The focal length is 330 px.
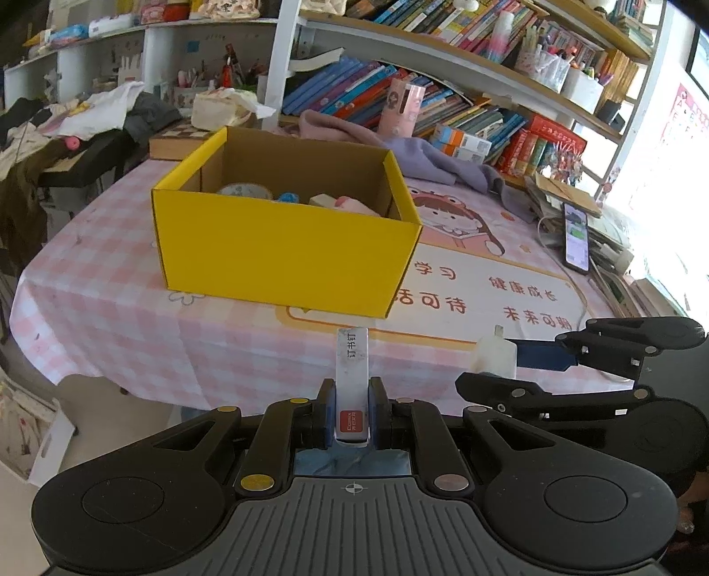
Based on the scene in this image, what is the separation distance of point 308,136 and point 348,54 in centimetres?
41.2

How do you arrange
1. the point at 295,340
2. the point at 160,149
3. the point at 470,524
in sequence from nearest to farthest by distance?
the point at 470,524, the point at 295,340, the point at 160,149

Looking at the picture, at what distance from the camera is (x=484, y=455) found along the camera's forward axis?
0.072 meters

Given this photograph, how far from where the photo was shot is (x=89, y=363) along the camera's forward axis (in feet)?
1.172

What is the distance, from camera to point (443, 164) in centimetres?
68.7

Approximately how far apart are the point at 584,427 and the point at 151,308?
0.350m

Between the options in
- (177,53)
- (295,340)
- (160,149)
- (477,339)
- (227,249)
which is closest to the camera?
(227,249)

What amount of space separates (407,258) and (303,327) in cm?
11.8

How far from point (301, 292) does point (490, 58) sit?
0.744m

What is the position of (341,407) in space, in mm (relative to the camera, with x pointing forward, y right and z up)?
(120, -5, -38)

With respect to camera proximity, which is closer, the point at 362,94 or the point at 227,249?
the point at 227,249

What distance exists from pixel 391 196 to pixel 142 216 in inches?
13.50

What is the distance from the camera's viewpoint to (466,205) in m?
0.646

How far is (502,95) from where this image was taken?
77.3cm

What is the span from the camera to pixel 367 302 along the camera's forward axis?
33.1cm

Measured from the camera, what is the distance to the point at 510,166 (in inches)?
31.93

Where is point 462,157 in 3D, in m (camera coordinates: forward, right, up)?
(0.751, 0.271, 0.378)

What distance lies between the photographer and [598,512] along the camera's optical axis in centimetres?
4.1

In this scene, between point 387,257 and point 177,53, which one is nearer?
point 387,257

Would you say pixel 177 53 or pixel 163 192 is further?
pixel 177 53

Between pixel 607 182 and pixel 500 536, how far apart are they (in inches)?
40.88

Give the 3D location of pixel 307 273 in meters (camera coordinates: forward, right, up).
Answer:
(0.300, -0.044, 0.030)

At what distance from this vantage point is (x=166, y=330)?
0.298 m
